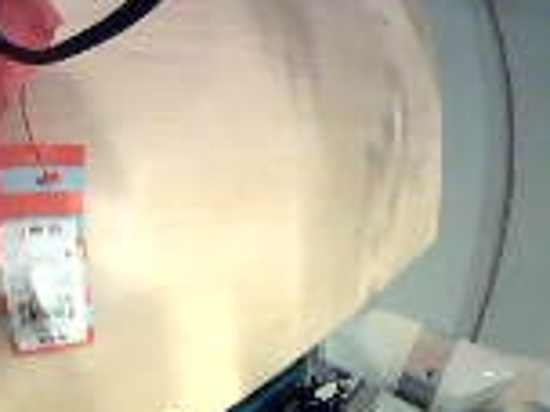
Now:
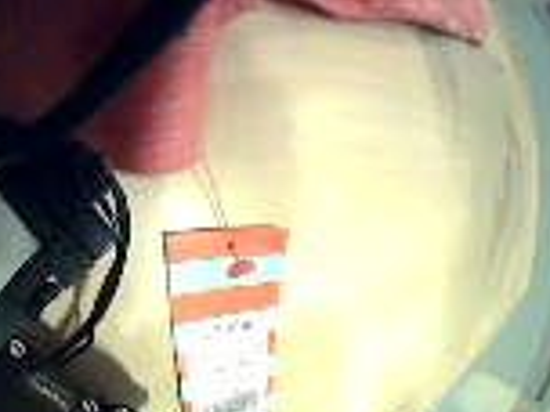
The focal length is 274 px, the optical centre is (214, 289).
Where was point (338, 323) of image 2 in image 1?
[147, 212]
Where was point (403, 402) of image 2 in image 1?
[275, 326]
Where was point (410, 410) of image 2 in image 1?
[290, 338]
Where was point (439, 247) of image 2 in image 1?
[279, 160]
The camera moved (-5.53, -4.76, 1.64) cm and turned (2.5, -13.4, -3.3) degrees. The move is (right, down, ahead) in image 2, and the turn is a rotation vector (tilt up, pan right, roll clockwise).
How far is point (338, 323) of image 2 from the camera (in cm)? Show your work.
In image 1: (147, 212)
Lens distortion: too large to triangulate
Depth ≈ 11.6 cm
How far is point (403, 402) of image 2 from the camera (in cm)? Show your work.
In image 1: (275, 326)
Lens distortion: too large to triangulate
Depth ≈ 17.9 cm
